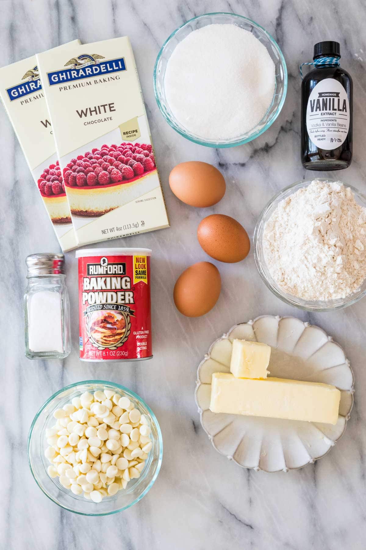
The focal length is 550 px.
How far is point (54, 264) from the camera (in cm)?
53.1
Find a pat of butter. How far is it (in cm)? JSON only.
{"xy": [274, 398], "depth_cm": 51.4}
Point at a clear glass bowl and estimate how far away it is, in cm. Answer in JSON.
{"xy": [258, 35], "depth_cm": 53.8}
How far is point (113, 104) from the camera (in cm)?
54.0
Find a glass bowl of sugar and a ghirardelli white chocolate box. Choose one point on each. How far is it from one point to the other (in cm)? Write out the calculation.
Glass bowl of sugar: pixel (220, 79), depth: about 51.1 cm
Ghirardelli white chocolate box: pixel (103, 140), depth: about 54.1 cm
Gap across the image: about 12.5 cm
Depth gap = 54.1 - 51.1 = 3.0 cm
Total distance = sqrt(gap across the image^2 + depth gap^2) = sqrt(12.5^2 + 3.0^2) = 12.9 cm
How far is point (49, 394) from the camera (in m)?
0.559
